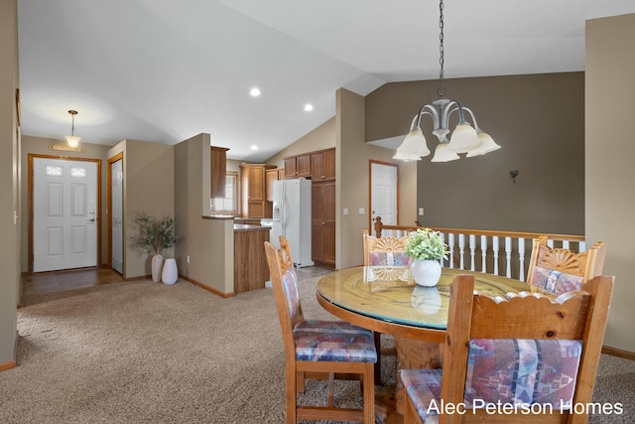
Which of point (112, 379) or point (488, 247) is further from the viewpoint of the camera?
point (488, 247)

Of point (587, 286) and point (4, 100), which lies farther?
point (4, 100)

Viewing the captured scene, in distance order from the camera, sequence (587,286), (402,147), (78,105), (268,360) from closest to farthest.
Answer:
(587,286) < (402,147) < (268,360) < (78,105)

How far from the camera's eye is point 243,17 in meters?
3.46

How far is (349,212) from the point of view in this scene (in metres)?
5.34

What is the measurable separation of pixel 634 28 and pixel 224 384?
159 inches

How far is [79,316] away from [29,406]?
1684mm

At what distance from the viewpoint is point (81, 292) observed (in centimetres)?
412

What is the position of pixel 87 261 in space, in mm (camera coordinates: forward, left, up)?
(5578, 4099, -885)

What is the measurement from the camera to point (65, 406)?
1.80 metres

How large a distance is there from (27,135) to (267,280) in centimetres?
448

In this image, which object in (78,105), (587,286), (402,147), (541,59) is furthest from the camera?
(78,105)

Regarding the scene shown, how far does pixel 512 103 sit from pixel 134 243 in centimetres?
593

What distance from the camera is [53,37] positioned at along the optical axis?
3287 mm

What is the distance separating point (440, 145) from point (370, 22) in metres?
1.94

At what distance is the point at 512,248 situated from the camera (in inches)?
177

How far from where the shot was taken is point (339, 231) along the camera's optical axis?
5.20 meters

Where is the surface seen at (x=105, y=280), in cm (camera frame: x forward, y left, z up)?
(476, 322, -104)

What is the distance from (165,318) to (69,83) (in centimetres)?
318

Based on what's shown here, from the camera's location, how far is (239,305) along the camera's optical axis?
362 centimetres

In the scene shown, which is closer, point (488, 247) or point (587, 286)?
point (587, 286)

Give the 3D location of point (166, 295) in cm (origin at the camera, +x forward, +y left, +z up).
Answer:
(401, 194, -107)

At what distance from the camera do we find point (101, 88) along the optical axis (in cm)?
409
